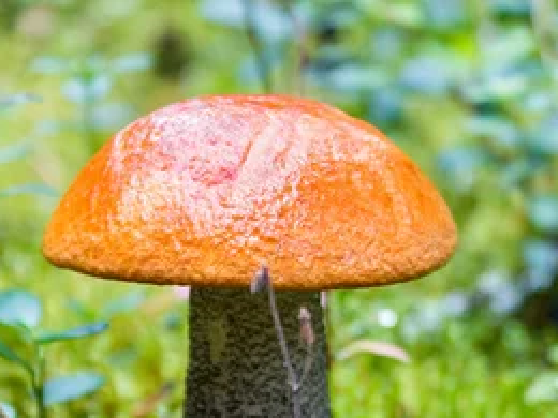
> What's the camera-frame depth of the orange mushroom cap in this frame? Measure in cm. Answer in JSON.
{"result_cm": 28.6}
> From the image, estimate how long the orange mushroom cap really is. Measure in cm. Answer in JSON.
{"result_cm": 7.2}
